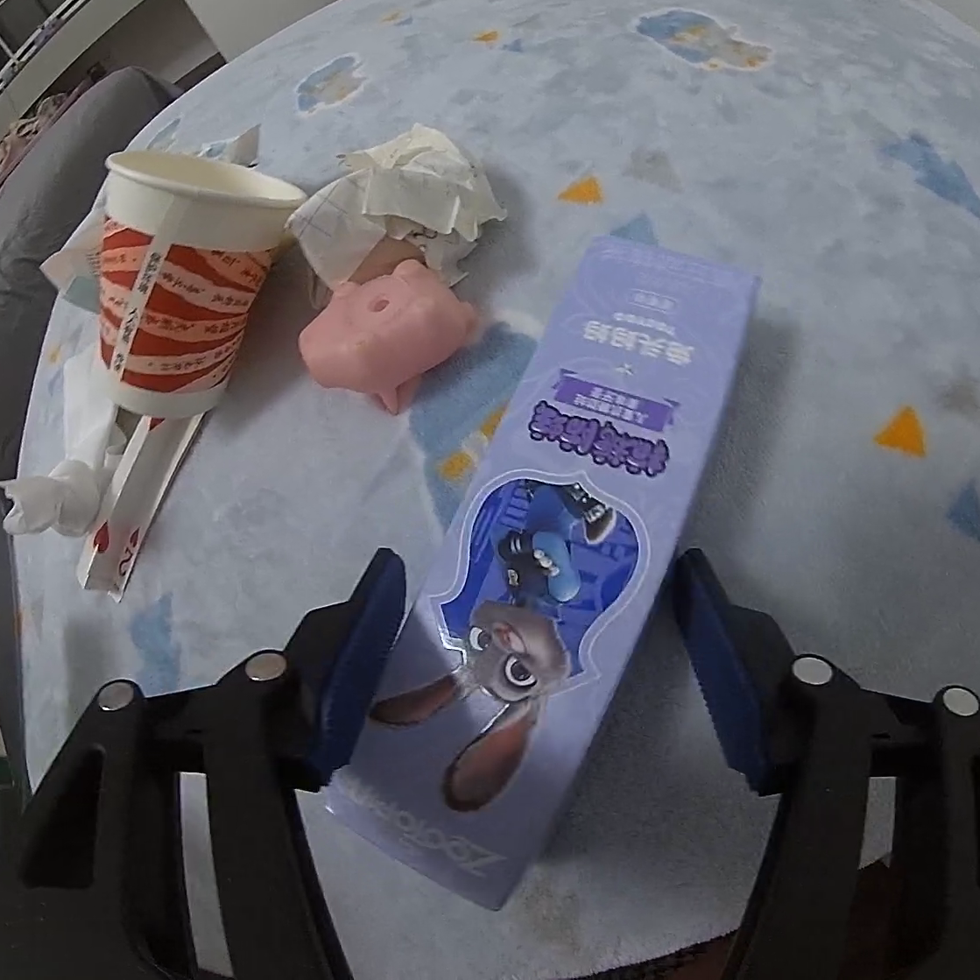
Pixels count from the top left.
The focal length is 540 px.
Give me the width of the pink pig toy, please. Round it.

around 4 centimeters

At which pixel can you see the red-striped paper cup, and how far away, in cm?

(186,298), 13 centimeters

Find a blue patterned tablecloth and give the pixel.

(842,210)

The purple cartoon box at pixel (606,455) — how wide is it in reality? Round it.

around 4 centimeters

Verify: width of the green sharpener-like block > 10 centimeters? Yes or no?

no green sharpener-like block visible

